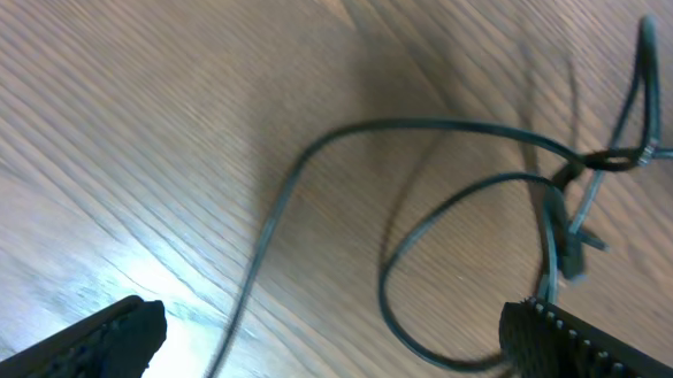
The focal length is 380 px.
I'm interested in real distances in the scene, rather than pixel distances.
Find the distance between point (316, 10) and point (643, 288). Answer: Approx. 0.295 m.
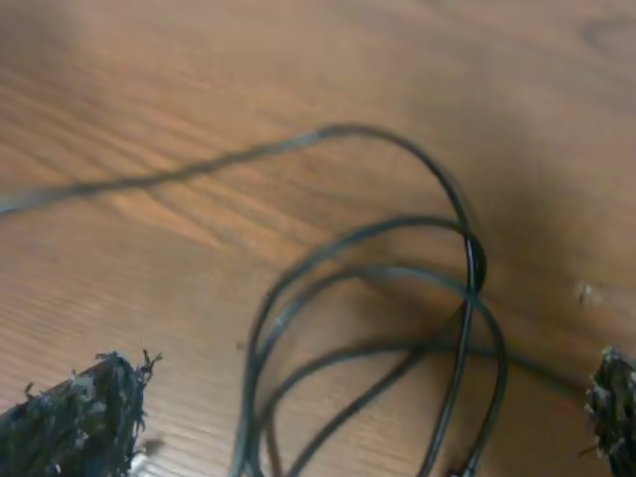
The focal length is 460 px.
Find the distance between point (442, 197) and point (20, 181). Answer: Approx. 0.254 m.
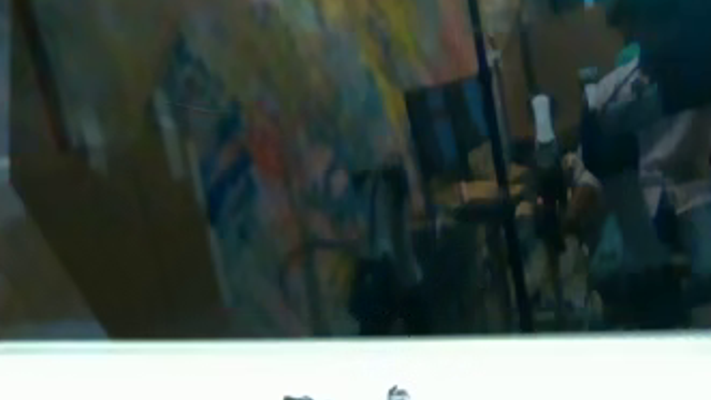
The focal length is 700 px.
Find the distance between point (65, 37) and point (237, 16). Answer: Approx. 0.241 m.
